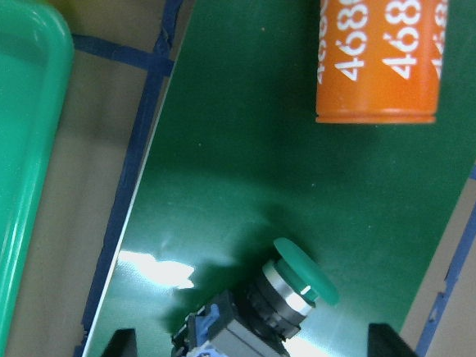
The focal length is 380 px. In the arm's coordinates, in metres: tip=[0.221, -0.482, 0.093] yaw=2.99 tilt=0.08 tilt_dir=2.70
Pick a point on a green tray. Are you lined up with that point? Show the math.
Green tray: at (15, 43)
Going straight down, the gripper lands at: (249, 334)
Gap right in the image ≈ -0.122 m
Gap up in the image ≈ 0.140 m
Image right, in the arm's axes = (cos(yaw), sin(yaw)) = (cos(2.99), sin(2.99)) = (-0.989, 0.151)
Image up, in the arm's axes = (-sin(yaw), cos(yaw)) = (-0.151, -0.989)
Move = gap right × image right + gap up × image up = -0.122 × (-0.989, 0.151) + 0.140 × (-0.151, -0.989) = (0.100, -0.157) m
New position = tip + move = (0.221, -0.482) + (0.100, -0.157) = (0.321, -0.639) m
Distance to move = √(0.100² + (-0.157)²) = 0.186 m
Lined up (within 0.02 m)? 0.186 ≥ 0.02, so no
